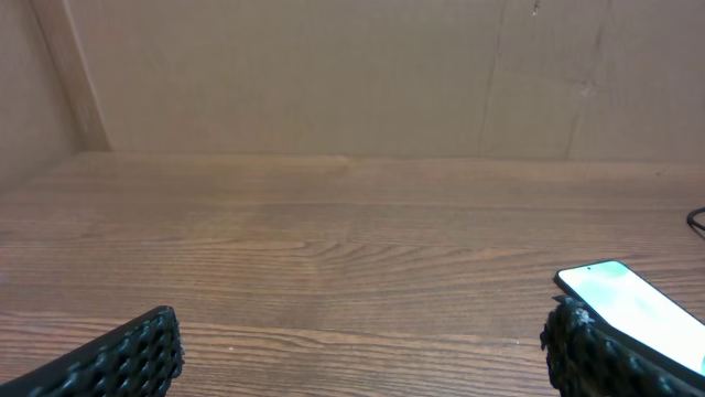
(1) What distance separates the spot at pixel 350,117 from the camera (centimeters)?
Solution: 59.6 centimeters
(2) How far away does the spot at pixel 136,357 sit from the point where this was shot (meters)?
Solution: 0.074 meters
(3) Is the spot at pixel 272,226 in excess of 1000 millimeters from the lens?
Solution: No
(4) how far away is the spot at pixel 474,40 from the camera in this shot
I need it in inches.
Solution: 20.8 inches
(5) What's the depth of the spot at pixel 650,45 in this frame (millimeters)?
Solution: 514 millimeters
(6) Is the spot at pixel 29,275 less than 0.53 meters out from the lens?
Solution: Yes
